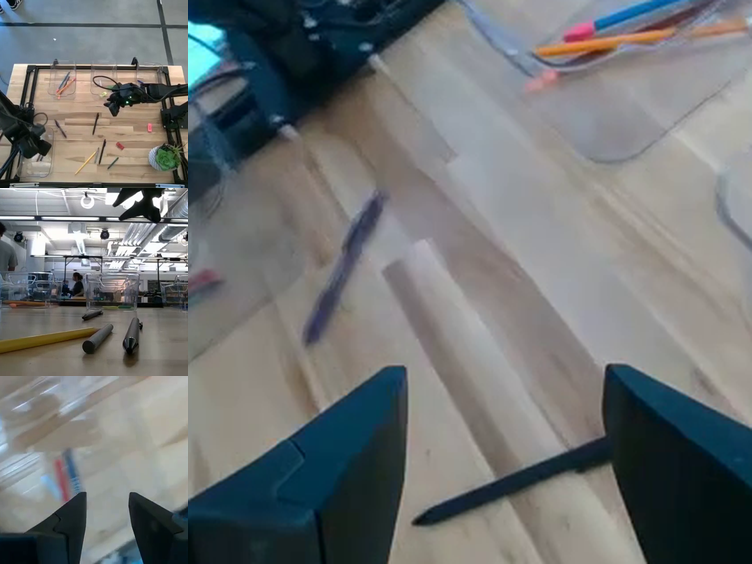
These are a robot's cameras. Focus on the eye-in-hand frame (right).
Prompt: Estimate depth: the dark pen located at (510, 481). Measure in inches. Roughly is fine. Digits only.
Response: 13

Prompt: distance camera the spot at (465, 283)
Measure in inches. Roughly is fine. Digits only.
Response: 16

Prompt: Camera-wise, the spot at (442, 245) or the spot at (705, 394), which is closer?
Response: spot at (705, 394)

